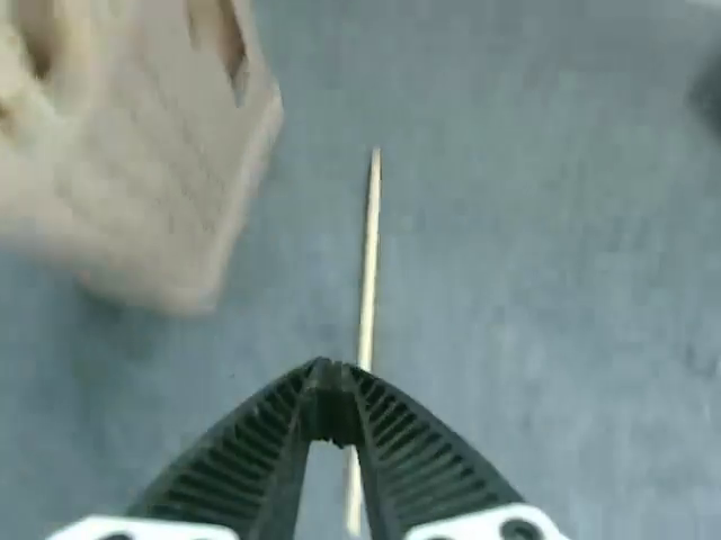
The point at column 631, row 29 and the point at column 380, row 350: which of them is farther from the lens? point at column 631, row 29
The point at column 366, row 35 and the point at column 505, row 242: which of them is farther from the lens? point at column 366, row 35
So how far away from us is the point at column 612, row 191 in this picture in centimetres? No need to be exact. Number only. 29
Give the depth of the point at column 158, row 332 relative to the camera. I need it in centimetres. No need to be exact. Number only. 26
Tell me how far into the scene the point at column 327, row 349 sits, measured from the camera. I need it in centimetres. No need to be exact. Number only. 26
how far is it the point at column 327, row 349 to the point at column 505, row 242
I need it in centimetres. No need to be exact. Number only. 11
